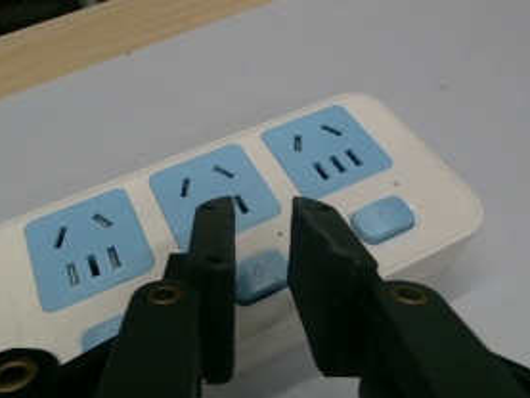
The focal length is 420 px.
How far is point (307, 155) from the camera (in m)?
0.14
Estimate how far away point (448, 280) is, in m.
0.14
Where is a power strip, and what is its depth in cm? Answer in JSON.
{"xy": [31, 284], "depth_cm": 12.0}
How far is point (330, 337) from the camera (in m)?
0.08
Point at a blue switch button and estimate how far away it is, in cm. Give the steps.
Pixel: (383, 219)
Endpoints: (375, 201), (390, 236)
Size in pixels = √((390 - 375)² + (236 - 201)²) = 38 px
Physical size ≈ 1.2 cm
Distance = focal length · physical size / size in pixels = 420 · 1.2 / 38 = 13.3 cm
